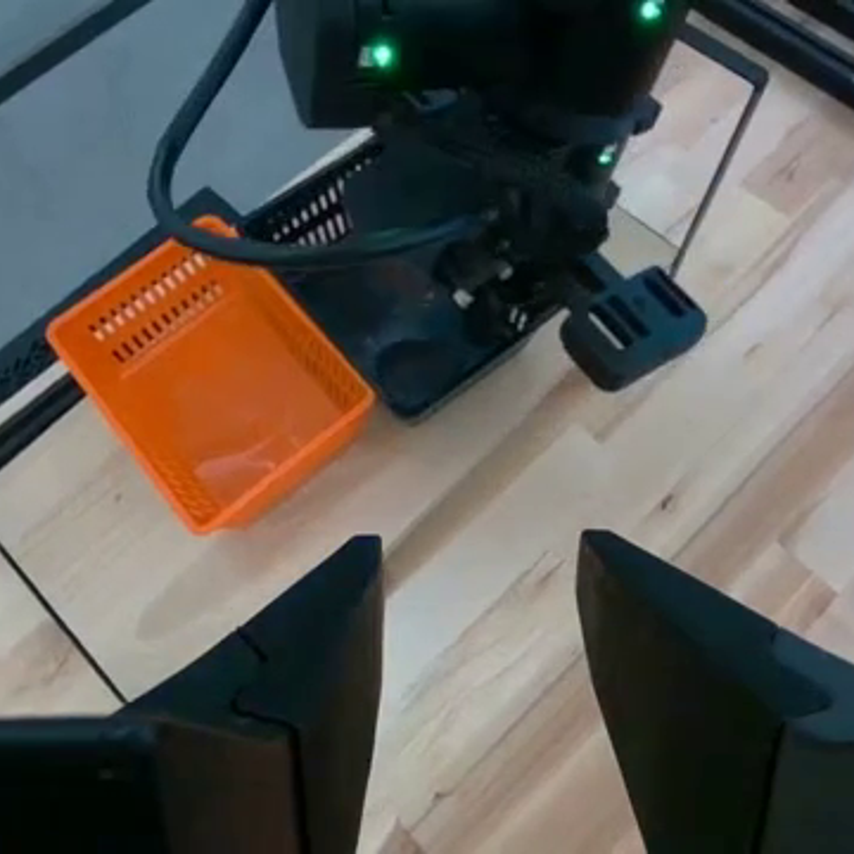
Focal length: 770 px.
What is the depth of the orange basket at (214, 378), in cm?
43.2
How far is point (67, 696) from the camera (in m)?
0.439
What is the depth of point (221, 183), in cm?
159.5
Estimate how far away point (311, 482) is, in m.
0.470
